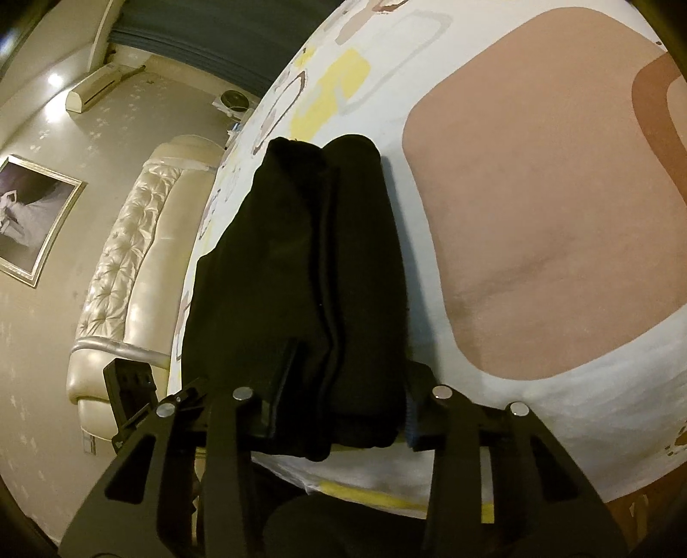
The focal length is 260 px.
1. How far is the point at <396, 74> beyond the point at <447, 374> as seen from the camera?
88 mm
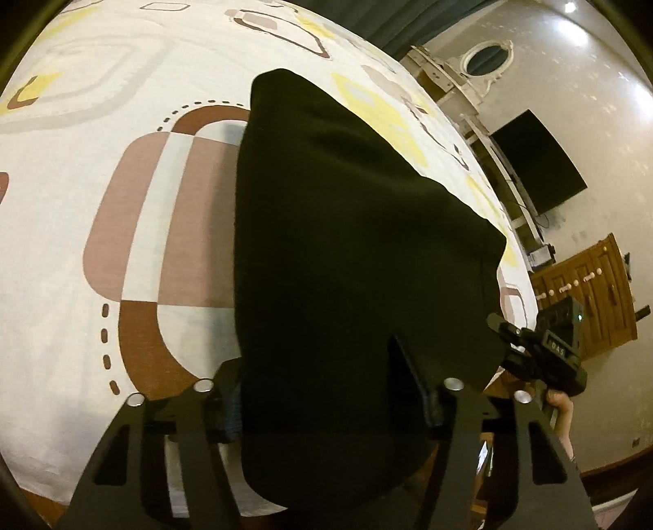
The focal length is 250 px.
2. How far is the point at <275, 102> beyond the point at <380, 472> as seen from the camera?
41 mm
